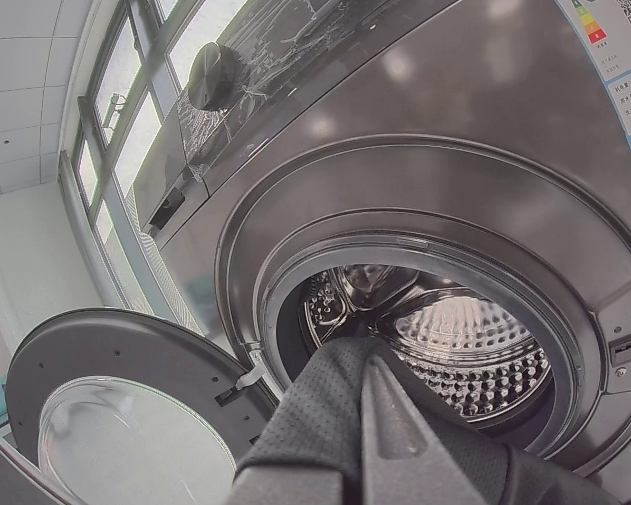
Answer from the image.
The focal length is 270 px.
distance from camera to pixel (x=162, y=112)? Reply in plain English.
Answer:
Close to 130.9 cm.
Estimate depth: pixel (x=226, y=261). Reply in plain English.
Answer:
Around 30.9 cm.
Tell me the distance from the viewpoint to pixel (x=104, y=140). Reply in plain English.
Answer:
221.7 cm, roughly.
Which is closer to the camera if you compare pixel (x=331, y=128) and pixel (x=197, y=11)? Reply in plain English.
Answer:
Pixel (x=331, y=128) is in front.
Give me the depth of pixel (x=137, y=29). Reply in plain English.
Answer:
That's 125.2 cm.
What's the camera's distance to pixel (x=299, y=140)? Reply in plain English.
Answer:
Somewhere near 18.6 cm.
